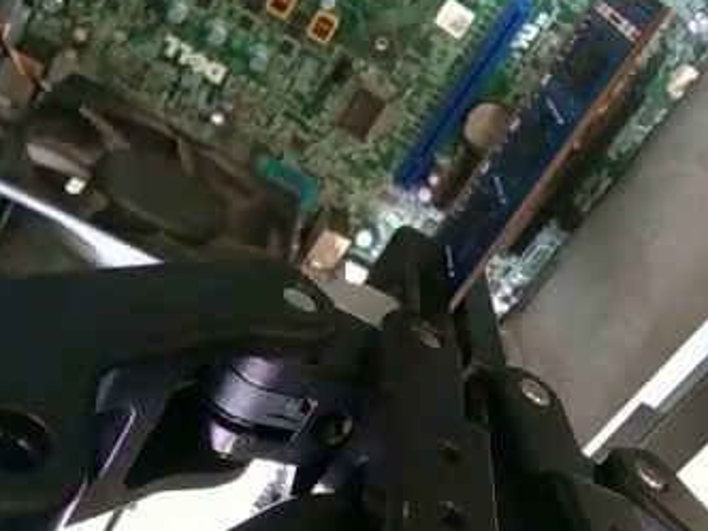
**In the actual world, pixel x=352, y=476 is how far from pixel x=199, y=231 (m)? Format: JSON**
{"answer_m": 0.174}

**Is pixel x=199, y=231 set back farther from the camera than pixel x=698, y=154? Format: JSON**
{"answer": false}

**What's the depth of pixel x=352, y=476 in this frame (m)? Format: JSON**
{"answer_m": 0.099}

**Say how far pixel x=363, y=391 is from pixel x=698, y=154. Answer in m. Format: JSON**
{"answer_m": 0.259}

**Next: pixel x=186, y=105 or pixel x=459, y=340, which is closer to the camera? Format: JSON**
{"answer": "pixel x=459, y=340"}

**Assess if pixel x=363, y=391 is at a larger distance from the camera than pixel x=638, y=329. Format: JSON**
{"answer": false}

